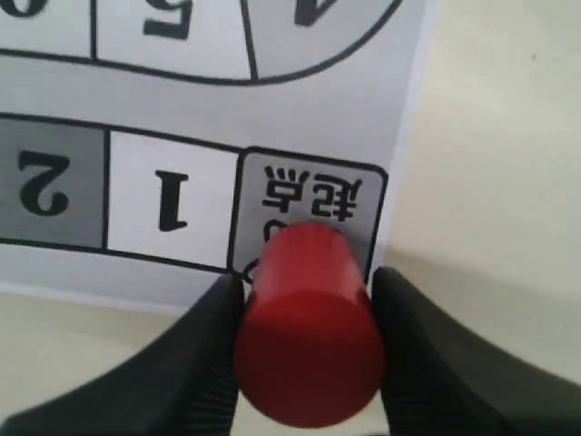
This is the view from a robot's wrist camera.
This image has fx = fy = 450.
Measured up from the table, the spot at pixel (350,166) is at 0 millimeters.
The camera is 154 millimeters above the table.
